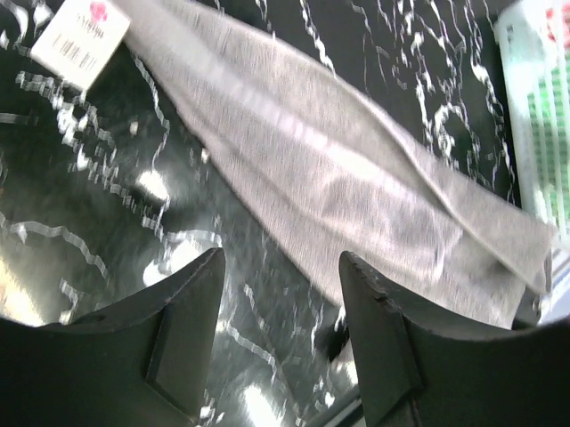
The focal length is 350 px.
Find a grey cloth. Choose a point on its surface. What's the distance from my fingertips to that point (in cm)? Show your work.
Where the fingertips would meet: at (281, 261), depth ≈ 14.9 cm
Grey cloth: at (335, 180), depth ≈ 26.8 cm
Ahead = object depth − fingertip depth = 26.8 − 14.9 = 11.9 cm
Right of the fingertips ≈ 4.0 cm
Down from the fingertips ≈ -4.8 cm
Distance = √(ahead² + right² + down²) = √(11.9² + 4.0² + (-4.8)²) = 13.4 cm
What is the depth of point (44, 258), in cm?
20.4
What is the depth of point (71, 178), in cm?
20.7
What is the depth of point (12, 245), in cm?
19.6
